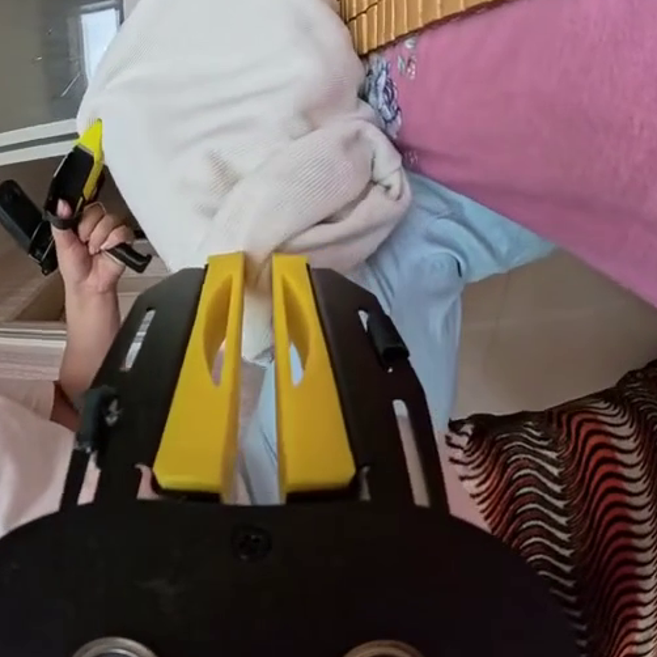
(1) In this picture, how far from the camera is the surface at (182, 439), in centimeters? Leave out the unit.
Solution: 6.6
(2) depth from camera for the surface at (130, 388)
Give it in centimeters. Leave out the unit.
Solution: 7.0
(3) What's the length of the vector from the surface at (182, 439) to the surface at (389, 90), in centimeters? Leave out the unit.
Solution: 26.6
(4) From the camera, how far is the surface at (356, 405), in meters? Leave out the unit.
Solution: 0.078
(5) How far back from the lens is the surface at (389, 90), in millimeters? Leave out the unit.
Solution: 233
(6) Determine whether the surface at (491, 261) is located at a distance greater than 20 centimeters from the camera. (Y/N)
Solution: Y
